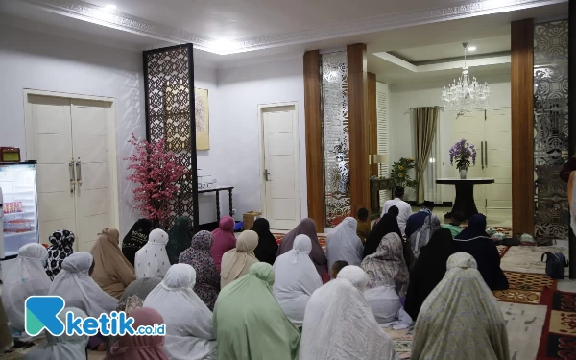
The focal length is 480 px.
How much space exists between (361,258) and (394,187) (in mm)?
5533

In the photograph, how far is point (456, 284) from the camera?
2416mm

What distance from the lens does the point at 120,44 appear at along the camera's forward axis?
7.13 m

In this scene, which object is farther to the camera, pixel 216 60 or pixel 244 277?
pixel 216 60

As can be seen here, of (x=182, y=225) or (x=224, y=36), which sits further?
(x=224, y=36)

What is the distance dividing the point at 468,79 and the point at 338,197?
436 centimetres

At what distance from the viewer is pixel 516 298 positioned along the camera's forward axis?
4.41 metres

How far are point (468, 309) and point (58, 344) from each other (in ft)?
6.58

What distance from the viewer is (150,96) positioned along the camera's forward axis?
7.48 metres

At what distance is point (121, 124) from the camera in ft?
23.7

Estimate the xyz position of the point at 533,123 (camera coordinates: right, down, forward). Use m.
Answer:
(3.37, -0.78, 6.62)

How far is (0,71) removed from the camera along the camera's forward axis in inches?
223

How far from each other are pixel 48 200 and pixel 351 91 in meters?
4.66

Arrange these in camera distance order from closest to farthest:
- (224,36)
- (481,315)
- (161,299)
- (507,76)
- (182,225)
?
(481,315) < (161,299) < (182,225) < (224,36) < (507,76)

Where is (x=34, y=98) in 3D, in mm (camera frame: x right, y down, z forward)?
(-3213, -1033, 6102)

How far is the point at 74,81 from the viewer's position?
21.5 ft

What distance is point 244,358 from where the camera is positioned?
2.67 meters

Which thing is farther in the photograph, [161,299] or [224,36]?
[224,36]

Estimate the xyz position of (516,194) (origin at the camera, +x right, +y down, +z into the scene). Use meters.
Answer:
(3.21, 0.20, 6.79)

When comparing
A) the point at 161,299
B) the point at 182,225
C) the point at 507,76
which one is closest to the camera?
the point at 161,299

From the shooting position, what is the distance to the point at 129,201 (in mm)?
7309

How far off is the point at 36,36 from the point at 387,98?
25.7 ft

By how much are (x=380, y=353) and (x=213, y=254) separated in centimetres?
248
